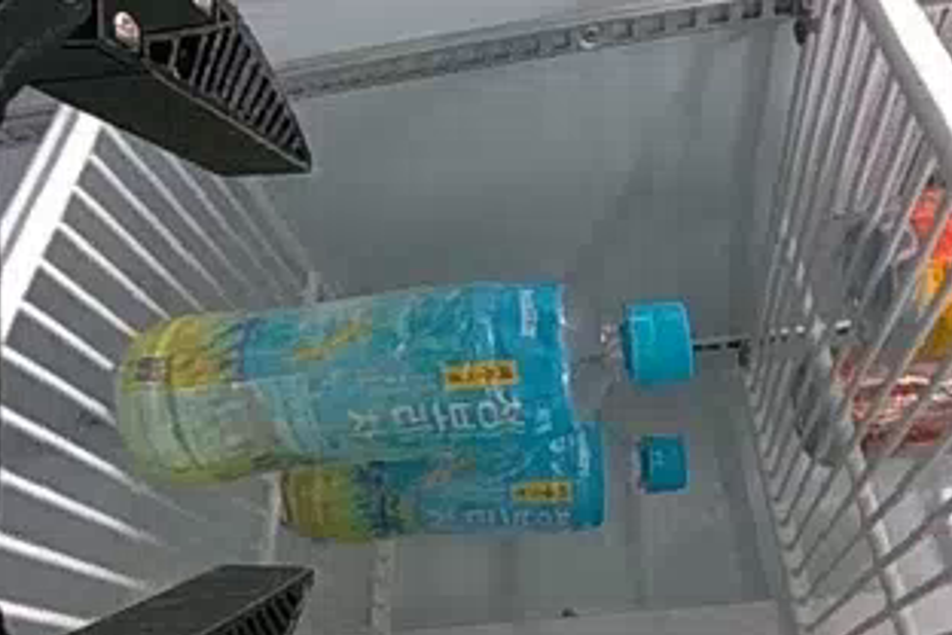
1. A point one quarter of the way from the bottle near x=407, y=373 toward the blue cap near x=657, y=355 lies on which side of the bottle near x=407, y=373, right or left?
Right
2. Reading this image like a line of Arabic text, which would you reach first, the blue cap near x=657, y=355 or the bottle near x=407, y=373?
The blue cap
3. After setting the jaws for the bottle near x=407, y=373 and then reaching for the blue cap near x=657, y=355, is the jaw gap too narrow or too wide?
Too wide
